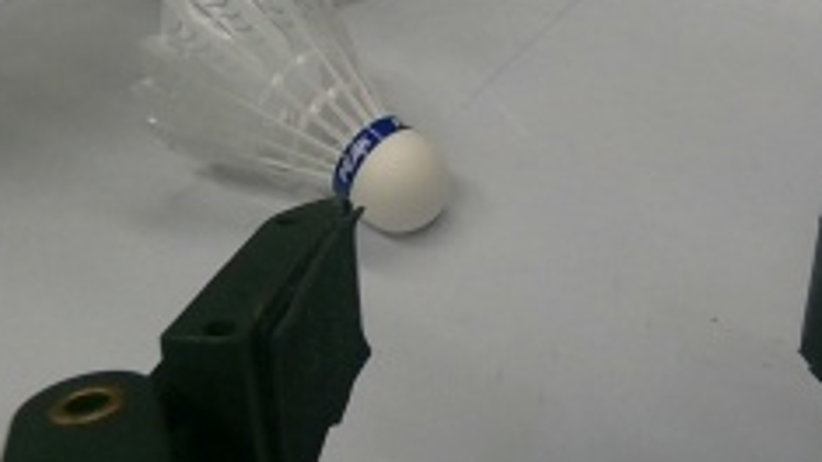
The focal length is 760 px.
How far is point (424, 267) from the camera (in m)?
0.187
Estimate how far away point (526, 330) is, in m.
0.169
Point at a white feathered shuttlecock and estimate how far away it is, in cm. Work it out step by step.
Pixel: (264, 103)
Endpoints: (274, 176), (336, 16)
Size in pixels = √((336 − 274)² + (176 − 16)²) = 172 px
Actual size ≈ 4.6 cm
Depth = focal length × actual size ÷ size in pixels = 760 × 4.6 ÷ 172 = 20.3 cm
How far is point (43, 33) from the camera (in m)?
0.305
